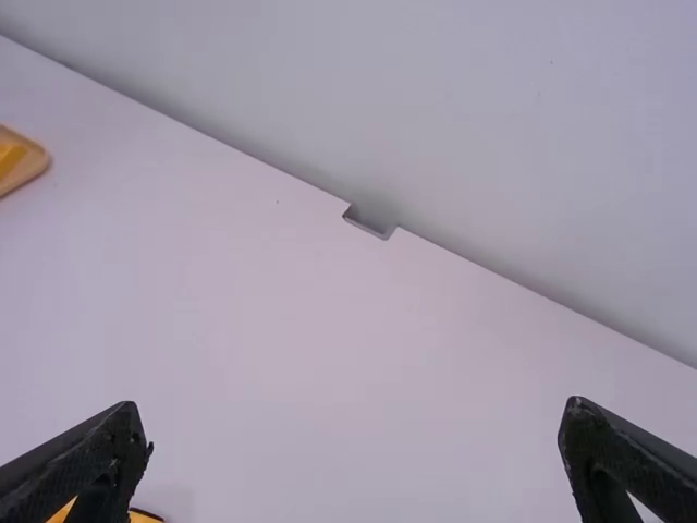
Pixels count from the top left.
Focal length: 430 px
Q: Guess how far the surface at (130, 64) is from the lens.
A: Around 24.4in.
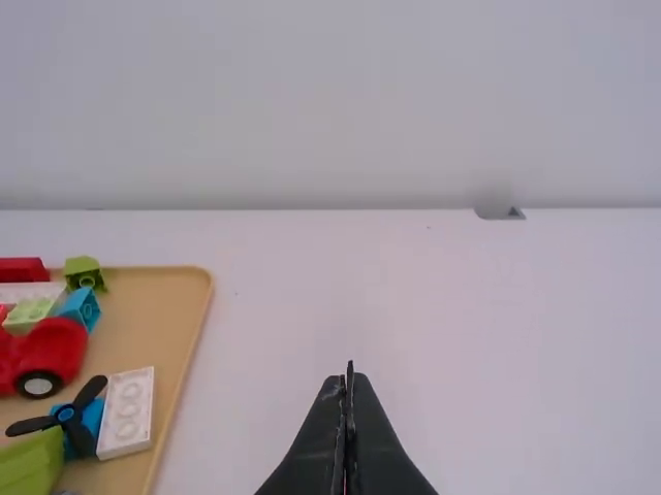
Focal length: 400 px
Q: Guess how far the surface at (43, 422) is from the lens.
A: Around 10.1in.
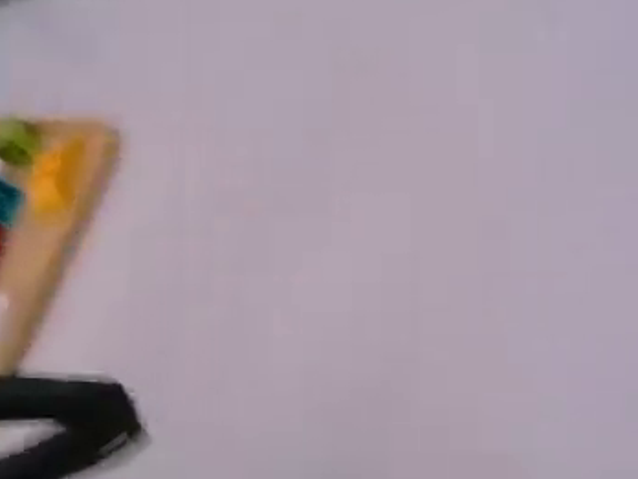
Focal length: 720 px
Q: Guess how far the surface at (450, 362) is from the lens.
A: Around 11.4in.
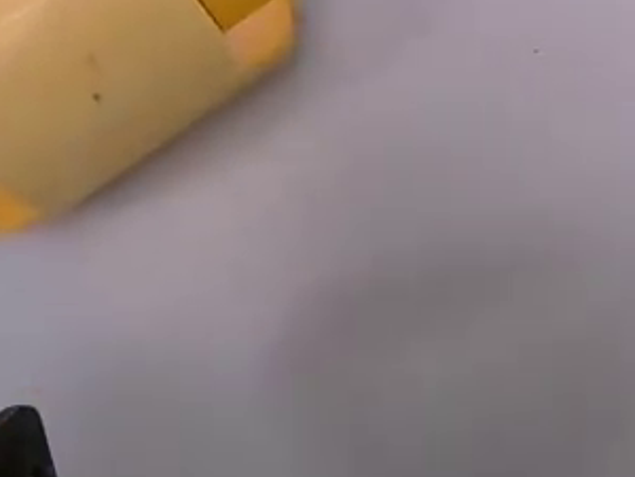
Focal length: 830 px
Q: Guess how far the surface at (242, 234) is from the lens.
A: Around 5.2in.
